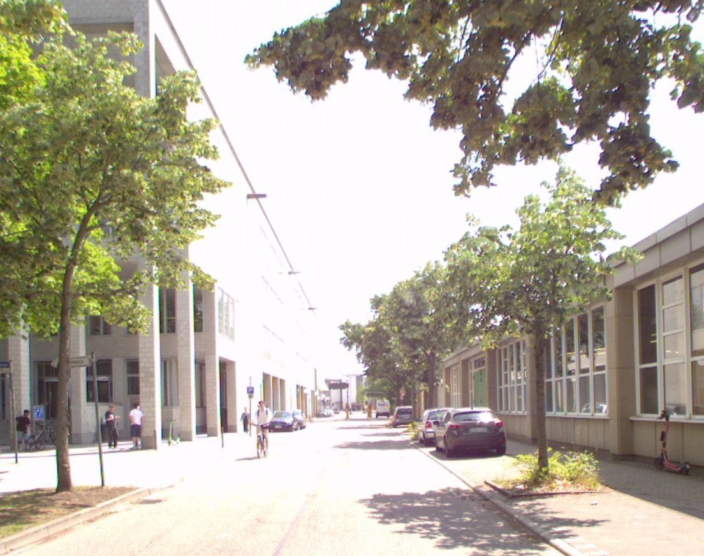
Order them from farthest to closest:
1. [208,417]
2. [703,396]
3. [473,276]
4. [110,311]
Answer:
[208,417] → [110,311] → [703,396] → [473,276]

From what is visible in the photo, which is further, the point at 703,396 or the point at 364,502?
the point at 703,396

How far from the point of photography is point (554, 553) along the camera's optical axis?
20.0 feet

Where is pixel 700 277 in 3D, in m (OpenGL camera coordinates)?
(6.89, -0.04, -12.48)

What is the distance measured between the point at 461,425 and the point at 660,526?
1110 cm

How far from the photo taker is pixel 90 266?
14.7 m

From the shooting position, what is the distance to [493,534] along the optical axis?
23.2 feet

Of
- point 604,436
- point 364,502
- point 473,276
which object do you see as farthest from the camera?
point 604,436

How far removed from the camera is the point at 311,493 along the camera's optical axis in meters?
10.7

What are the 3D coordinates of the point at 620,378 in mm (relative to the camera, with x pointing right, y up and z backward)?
(6480, -2385, -14721)

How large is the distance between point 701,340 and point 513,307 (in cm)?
377

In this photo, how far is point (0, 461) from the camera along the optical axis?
17705 millimetres

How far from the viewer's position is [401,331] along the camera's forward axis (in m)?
28.1

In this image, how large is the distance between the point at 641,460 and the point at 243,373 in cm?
3299

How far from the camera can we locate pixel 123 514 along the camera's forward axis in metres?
9.17

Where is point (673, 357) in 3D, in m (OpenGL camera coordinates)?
(6.86, -1.68, -13.12)

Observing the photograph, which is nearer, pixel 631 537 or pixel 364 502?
pixel 631 537

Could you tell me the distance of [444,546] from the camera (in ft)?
21.0

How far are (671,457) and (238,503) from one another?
9.07m

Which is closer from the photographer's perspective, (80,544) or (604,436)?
(80,544)

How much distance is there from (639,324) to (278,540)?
447 inches

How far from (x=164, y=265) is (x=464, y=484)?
7.58 meters

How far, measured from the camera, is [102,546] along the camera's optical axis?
6.86 meters
